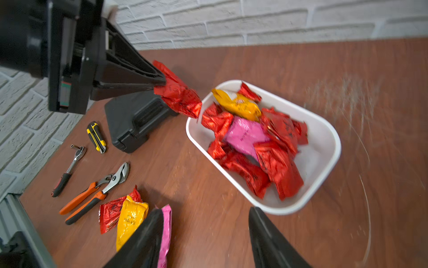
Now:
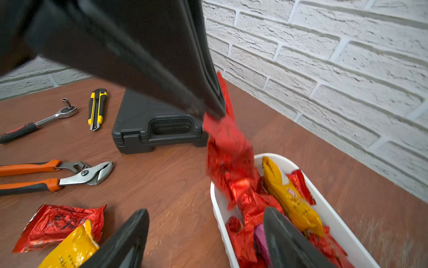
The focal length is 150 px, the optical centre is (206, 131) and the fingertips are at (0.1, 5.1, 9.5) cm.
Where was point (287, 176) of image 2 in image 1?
[237, 92]
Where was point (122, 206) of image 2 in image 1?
[147, 180]
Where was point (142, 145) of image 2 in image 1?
[137, 138]
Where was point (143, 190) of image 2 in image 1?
[155, 164]
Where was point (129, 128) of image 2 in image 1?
[121, 133]
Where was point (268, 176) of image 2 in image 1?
[219, 101]
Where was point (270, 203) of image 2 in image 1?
[224, 116]
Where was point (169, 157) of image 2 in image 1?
[161, 135]
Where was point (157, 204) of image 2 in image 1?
[167, 166]
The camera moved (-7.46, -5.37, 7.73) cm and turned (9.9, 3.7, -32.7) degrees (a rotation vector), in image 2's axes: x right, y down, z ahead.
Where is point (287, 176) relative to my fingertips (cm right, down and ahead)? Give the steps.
In image 1: (237, 92)
Lens distortion: small
Without the rotation = (237, 92) rotated by (-9.9, -3.7, 32.7) degrees = (236, 137)
Disparity in x = 236 - 287 = -51 px
Pixels from centre = 236 - 206 = 30 px
Depth = (focal length * move right - pixels from centre * move ahead) / disparity = (150 * (-7.46) - 30 * 7.73) / (-51) = (-1119 - 231.9) / (-51) = -1350.9 / (-51) = 26.5 cm
Right of the camera ≈ 14.3 cm
Down from the camera ≈ 7.3 cm
From the fingertips = (right, down, depth) - fingertips = (14.3, 7.3, 26.5) - (0.1, 5.1, 9.5) = (14.2, 2.2, 17.0) cm
Between the fingers? no
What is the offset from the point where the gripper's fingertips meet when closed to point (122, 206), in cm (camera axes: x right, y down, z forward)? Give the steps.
In image 1: (147, 180)
Lens distortion: small
Without the rotation = (147, 180) rotated by (-9.9, -3.7, 32.7) degrees = (106, 164)
Disparity in y = 164 - 206 = -42 px
Pixels from centre = 164 - 131 = 33 px
Depth = (focal length * move down - pixels from centre * move ahead) / disparity = (150 * (-5.37) - 33 * 7.73) / (-42) = (-805.5 - 255.09) / (-42) = -1060.59 / (-42) = 25.3 cm
Right of the camera ≈ -14.2 cm
Down from the camera ≈ 11.7 cm
From the fingertips = (right, down, depth) - fingertips = (-14.2, 11.7, 25.3) - (0.1, 5.1, 9.5) = (-14.3, 6.6, 15.8) cm
Between the fingers? no
